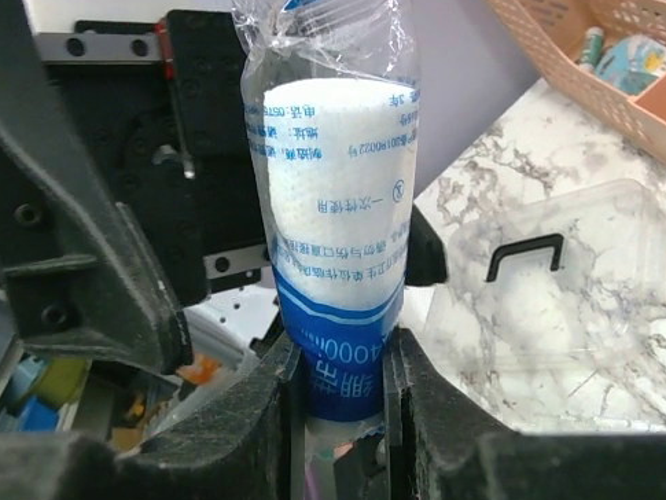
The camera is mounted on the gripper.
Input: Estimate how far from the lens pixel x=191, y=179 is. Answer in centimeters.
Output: 19.6cm.
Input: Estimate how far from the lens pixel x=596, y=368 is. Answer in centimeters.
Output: 39.6cm.
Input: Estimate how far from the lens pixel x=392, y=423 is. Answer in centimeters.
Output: 8.0cm.
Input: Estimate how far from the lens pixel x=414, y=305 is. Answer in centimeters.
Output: 61.4cm.
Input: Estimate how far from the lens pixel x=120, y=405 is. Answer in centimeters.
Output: 275.7cm.
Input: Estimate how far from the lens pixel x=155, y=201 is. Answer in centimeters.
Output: 18.7cm.
